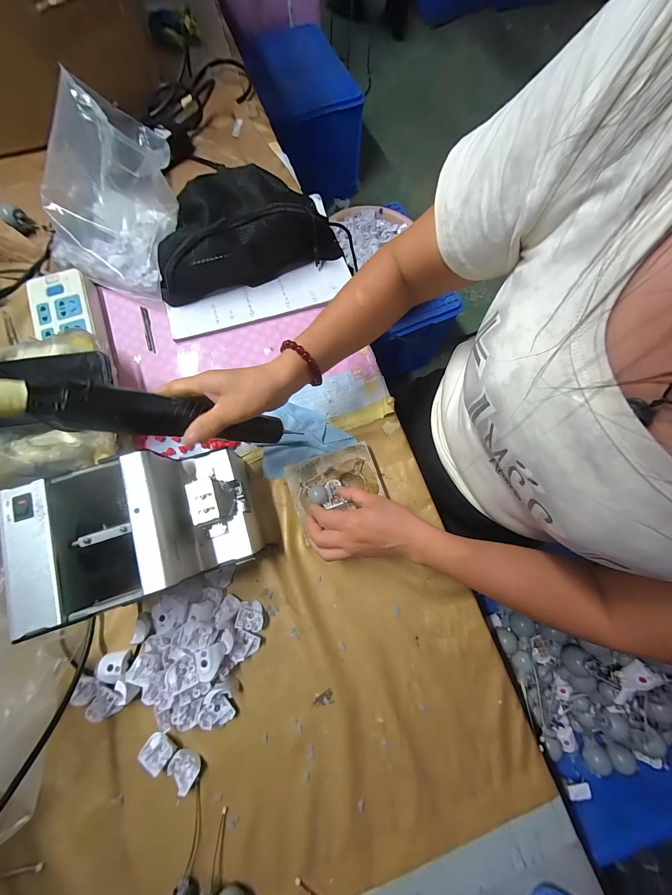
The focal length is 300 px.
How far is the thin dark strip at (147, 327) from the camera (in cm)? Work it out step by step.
Endpoints: (143, 306), (152, 353)
Real size: about 7.1 cm
Size in pixels = sqrt((152 - 143)^2 + (353 - 306)^2) = 48 px
Depth = focal length * real size / size in pixels = 300 * 7.1 / 48 = 44.4 cm
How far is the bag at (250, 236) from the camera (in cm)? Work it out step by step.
Endpoints: (161, 293), (335, 235)
Real size: about 27.2 cm
Size in pixels = sqrt((335 - 161)^2 + (293 - 235)^2) = 183 px
Depth = focal length * real size / size in pixels = 300 * 27.2 / 183 = 44.6 cm
